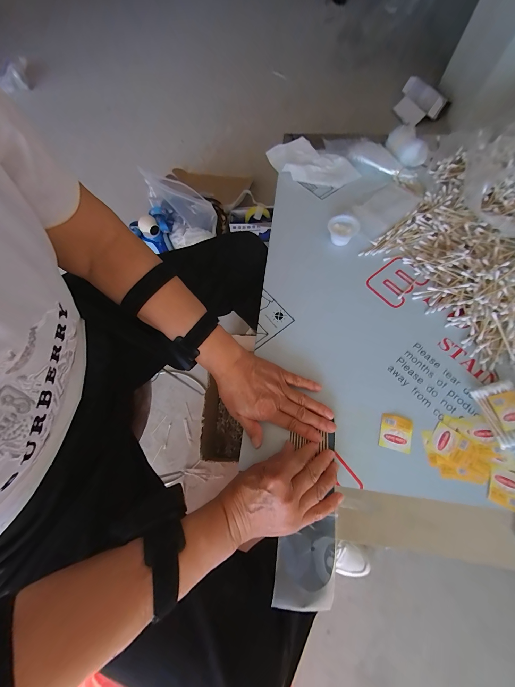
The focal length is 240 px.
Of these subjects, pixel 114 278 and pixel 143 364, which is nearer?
pixel 114 278

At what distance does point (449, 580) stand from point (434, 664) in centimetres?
17.4

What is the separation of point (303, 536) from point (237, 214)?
101.9 centimetres

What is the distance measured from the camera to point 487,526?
0.940 ft

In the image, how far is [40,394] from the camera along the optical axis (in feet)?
0.54

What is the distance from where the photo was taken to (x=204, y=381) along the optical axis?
83.5cm

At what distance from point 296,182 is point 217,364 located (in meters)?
0.44

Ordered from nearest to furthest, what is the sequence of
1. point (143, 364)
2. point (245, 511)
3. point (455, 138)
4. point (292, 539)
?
point (245, 511) < point (292, 539) < point (143, 364) < point (455, 138)

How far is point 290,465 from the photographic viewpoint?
0.914ft

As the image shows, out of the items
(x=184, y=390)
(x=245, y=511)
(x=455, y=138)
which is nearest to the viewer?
(x=245, y=511)

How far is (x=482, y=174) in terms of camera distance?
1.312ft

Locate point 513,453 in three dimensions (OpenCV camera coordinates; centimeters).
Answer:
(32.3, 13.9, 31.0)

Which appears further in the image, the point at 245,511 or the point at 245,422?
the point at 245,422

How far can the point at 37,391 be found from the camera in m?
0.16

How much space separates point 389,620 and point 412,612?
0.06m

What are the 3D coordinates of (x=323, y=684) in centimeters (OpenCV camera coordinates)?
(14.8, 76.3, 54.9)

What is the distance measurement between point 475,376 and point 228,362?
350 millimetres

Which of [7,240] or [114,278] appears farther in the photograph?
[114,278]

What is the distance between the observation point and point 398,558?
61.7cm

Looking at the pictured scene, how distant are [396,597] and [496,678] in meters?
0.23

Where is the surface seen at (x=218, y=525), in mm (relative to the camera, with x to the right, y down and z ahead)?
(-40, 186, 250)

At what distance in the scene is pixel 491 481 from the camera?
0.30m

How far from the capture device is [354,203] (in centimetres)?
47.4
